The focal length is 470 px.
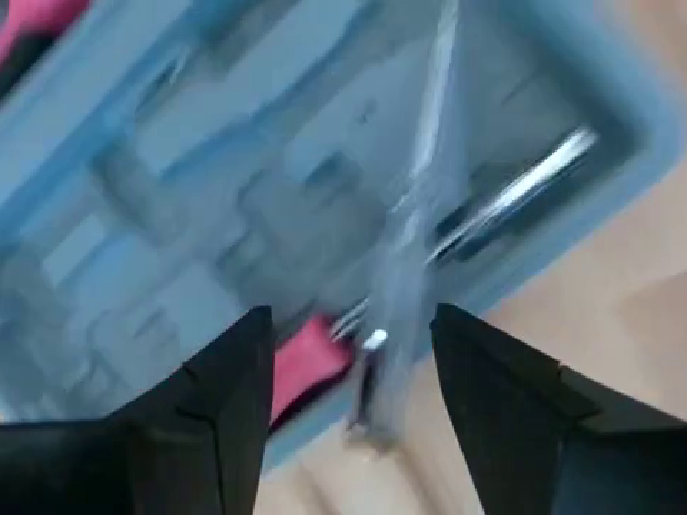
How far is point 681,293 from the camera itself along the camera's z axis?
141mm

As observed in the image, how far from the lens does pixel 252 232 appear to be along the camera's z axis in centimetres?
14.6

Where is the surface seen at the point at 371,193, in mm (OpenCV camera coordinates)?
(8, -19, 137)

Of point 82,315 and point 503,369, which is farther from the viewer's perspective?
point 82,315

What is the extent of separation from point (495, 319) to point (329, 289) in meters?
0.053

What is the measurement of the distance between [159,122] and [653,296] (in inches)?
6.19

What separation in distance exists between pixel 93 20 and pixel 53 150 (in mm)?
43

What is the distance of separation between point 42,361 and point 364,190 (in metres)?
0.126

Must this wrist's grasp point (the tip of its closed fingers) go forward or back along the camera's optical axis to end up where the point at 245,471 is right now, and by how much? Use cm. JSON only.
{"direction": "back", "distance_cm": 3.2}

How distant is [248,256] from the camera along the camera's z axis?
5.78 inches

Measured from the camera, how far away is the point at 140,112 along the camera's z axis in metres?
0.138

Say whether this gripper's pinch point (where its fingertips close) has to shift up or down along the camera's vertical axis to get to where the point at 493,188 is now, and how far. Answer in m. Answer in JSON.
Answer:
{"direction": "up", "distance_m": 0.038}

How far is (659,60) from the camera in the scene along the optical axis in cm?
13.6

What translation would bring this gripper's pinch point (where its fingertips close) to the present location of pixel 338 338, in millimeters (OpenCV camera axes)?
(-5, 5, 28)

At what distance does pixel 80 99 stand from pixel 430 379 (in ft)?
0.463

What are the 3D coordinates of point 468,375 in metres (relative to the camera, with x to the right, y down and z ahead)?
(0.024, 0.022, 0.089)

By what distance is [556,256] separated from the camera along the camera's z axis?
0.141m

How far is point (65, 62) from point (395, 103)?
0.342ft

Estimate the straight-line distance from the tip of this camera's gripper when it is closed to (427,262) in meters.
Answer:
0.035

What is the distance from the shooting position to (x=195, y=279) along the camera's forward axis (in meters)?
0.150

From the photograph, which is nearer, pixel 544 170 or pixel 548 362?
pixel 548 362

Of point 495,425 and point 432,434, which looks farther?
point 432,434

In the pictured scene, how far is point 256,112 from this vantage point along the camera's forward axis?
0.451 ft

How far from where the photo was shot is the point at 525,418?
7.2 centimetres

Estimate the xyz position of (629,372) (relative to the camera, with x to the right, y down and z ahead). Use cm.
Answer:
(8.6, 3.5, 14.5)
